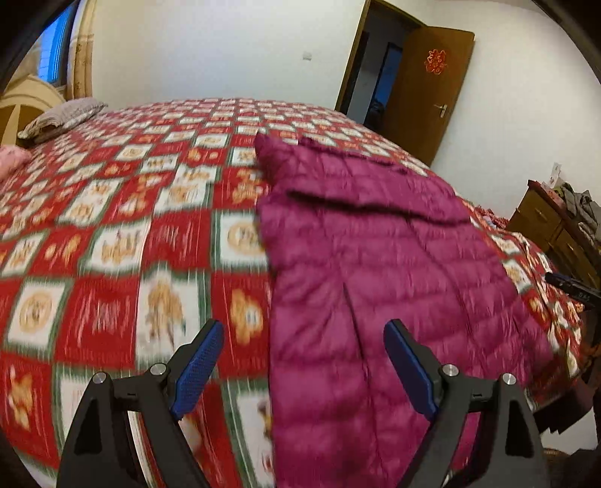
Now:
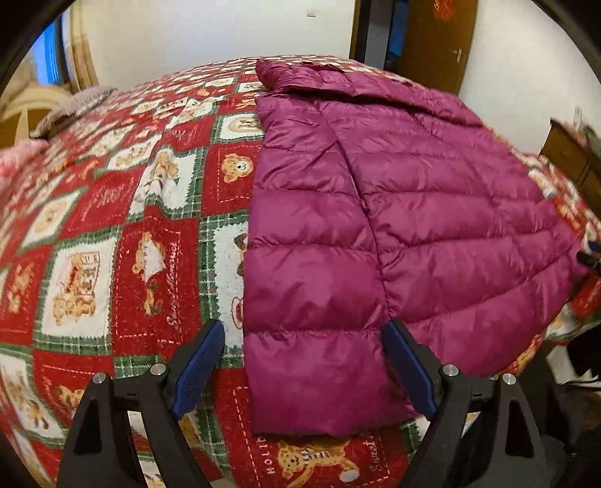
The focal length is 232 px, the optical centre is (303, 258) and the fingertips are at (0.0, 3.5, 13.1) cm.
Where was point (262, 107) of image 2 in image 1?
[266, 222]
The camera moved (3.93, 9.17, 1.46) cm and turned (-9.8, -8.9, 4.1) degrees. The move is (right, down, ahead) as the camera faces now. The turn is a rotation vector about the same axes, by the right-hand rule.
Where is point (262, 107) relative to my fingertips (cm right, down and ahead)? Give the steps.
Same point in image 1: (266, 222)
Lens distortion: too large to triangulate
Estimated depth ≈ 21.5 cm
Right of the camera ≈ -4.5 cm
Down from the camera ≈ -16.8 cm
From the fingertips = (right, down, depth) - fingertips = (-4.5, -16.8, 21.5) - (0.0, 3.5, 13.1) = (-4.5, -20.3, 8.4) cm
If I closed now, would that point be between the fingertips? no
